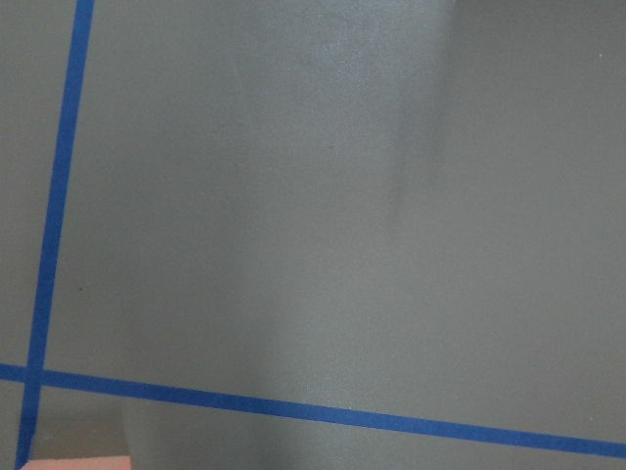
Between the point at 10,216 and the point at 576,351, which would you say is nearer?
the point at 10,216

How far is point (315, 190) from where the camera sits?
0.907 ft

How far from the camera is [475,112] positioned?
0.278 meters

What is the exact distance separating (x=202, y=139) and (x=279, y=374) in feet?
0.499

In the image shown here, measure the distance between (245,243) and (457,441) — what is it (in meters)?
0.186

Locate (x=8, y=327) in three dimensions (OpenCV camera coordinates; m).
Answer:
(-0.185, 0.057, 0.272)

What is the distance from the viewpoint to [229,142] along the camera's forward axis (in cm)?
27.2

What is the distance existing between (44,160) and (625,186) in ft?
1.176

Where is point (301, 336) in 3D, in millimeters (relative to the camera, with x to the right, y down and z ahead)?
(-7, 64, 282)

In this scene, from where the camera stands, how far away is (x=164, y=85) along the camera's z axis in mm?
268

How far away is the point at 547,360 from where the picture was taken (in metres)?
0.291

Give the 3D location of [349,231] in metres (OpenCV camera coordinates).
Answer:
(0.023, -0.001, 0.279)

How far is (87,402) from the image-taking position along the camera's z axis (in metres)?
0.278

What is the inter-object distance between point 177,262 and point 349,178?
11.7 centimetres

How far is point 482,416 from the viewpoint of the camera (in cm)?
29.1

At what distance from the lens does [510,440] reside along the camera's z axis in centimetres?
29.3

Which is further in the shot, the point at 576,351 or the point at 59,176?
the point at 576,351

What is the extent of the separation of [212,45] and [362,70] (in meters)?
0.090

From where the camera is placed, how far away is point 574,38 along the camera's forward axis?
27.8 cm

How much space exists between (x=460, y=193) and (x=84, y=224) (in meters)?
0.230
